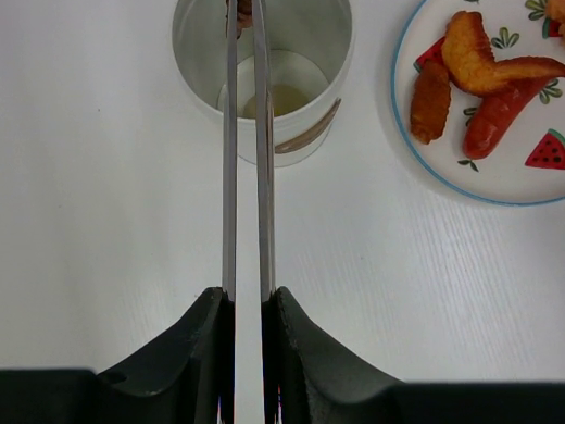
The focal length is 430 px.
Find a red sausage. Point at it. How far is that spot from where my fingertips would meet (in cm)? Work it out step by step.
Where the fingertips would meet: pixel (247, 297), depth ≈ 14.9 cm
Red sausage: pixel (498, 111), depth ≈ 32.9 cm
Ahead = object depth - fingertip depth = 32.9 - 14.9 = 18.0 cm
Right of the fingertips ≈ 19.8 cm
Down from the fingertips ≈ -12.2 cm
Distance = √(ahead² + right² + down²) = √(18.0² + 19.8² + (-12.2)²) = 29.4 cm
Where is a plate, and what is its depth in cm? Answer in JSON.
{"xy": [551, 125], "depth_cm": 34.8}
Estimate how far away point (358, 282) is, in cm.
37.8
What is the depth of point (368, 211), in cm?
37.5
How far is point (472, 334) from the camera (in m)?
0.366
